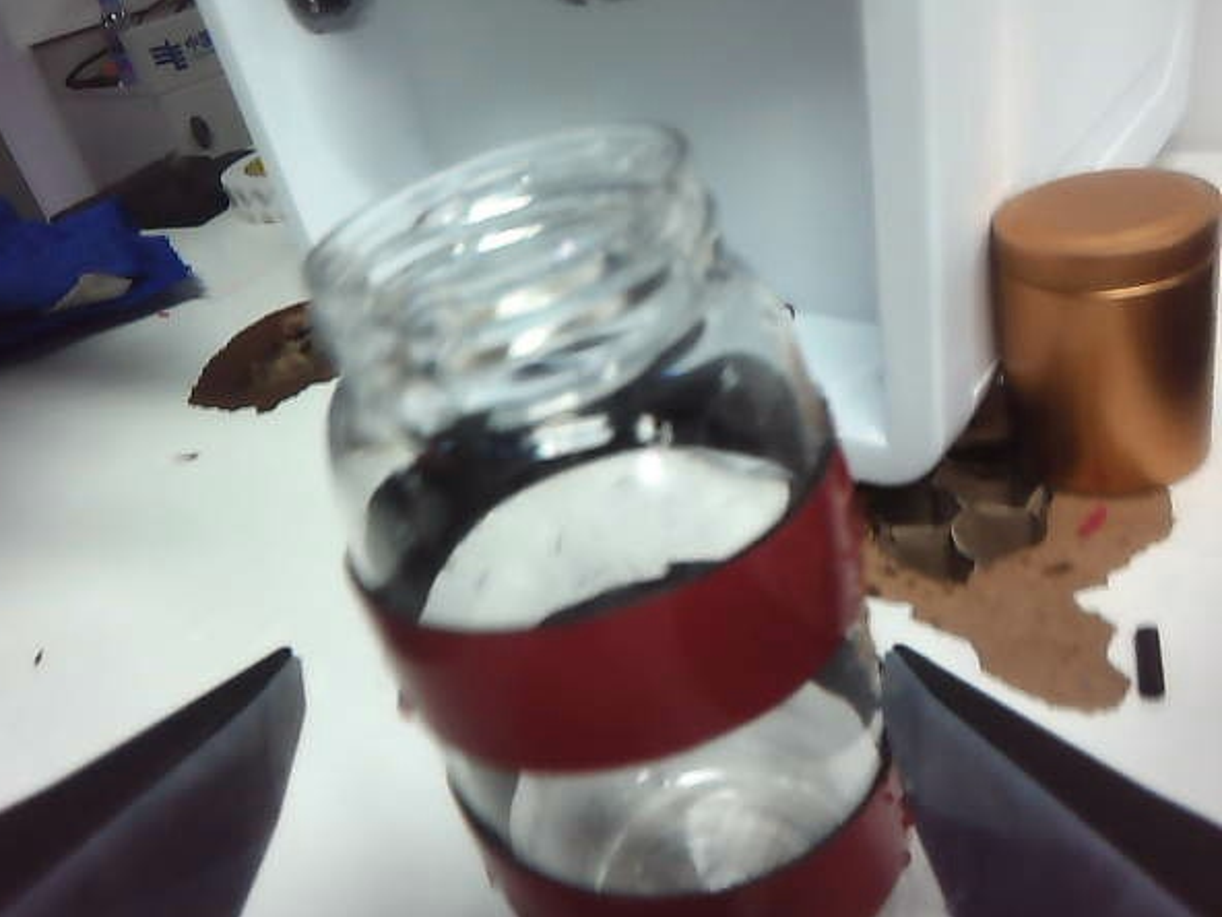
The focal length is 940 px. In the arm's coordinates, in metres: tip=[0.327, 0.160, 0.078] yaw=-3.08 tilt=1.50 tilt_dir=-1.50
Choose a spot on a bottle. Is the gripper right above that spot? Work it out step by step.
Bottle: at (603, 552)
Where the gripper would land: below the picture
Gap right in the picture ≈ 0.015 m
Gap up in the picture ≈ 0.011 m
Picture right, in the arm's axes = (cos(yaw), sin(yaw)) = (cos(-3.08), sin(-3.08)) = (-0.998, -0.062)
Picture up, in the arm's axes = (-sin(yaw), cos(yaw)) = (0.062, -0.998)
Move = gap right × picture right + gap up × picture up = 0.015 × (-0.998, -0.062) + 0.011 × (0.062, -0.998) = (-0.014, -0.012) m
Target = tip + move = (0.327, 0.160) + (-0.014, -0.012) = (0.313, 0.148) m
Distance to move = √((-0.014)² + (-0.012)²) = 0.018 m
Lined up (within 0.02 m)? 0.018 < 0.02, so yes
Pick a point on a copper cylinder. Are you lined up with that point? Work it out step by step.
Copper cylinder: at (1103, 325)
Where the gripper would land: below the picture
Gap right in the picture ≈ 0.119 m
Gap up in the picture ≈ 0.129 m
Picture right, in the arm's axes = (cos(yaw), sin(yaw)) = (cos(-3.08), sin(-3.08)) = (-0.998, -0.062)
Picture up, in the arm's axes = (-sin(yaw), cos(yaw)) = (0.062, -0.998)
Move = gap right × picture right + gap up × picture up = 0.119 × (-0.998, -0.062) + 0.129 × (0.062, -0.998) = (-0.111, -0.136) m
Target = tip + move = (0.327, 0.160) + (-0.111, -0.136) = (0.216, 0.024) m
Distance to move = √((-0.111)² + (-0.136)²) = 0.176 m
Lined up (within 0.02 m)? 0.176 ≥ 0.02, so no
